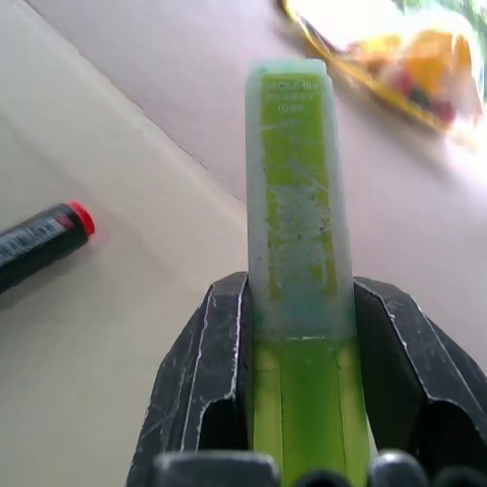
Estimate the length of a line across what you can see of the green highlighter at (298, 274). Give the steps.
Physical size: about 2.3 cm
Opposite edges: (249, 275), (351, 273)
Apparent size = sqrt((351 - 249)^2 + (275 - 273)^2) = 102 px
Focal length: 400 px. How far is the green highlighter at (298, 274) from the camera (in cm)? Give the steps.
Distance from the camera = focal length * physical size / apparent size = 400 * 2.3 / 102 = 9.0 cm
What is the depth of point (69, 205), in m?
0.17
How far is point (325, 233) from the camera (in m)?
0.09
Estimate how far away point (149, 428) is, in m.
0.06
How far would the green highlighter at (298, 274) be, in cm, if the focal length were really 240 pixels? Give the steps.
Distance from the camera = focal length * physical size / apparent size = 240 * 2.3 / 102 = 5.4 cm
